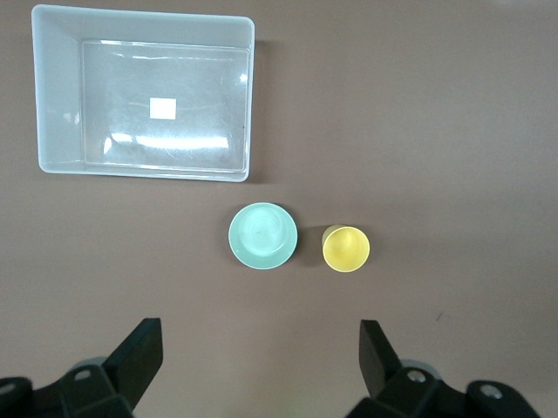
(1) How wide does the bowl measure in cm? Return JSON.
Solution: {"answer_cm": 12.5}
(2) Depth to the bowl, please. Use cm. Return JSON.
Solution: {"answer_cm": 63.5}
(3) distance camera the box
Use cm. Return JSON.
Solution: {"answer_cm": 54.0}
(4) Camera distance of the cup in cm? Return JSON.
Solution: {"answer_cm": 60.2}
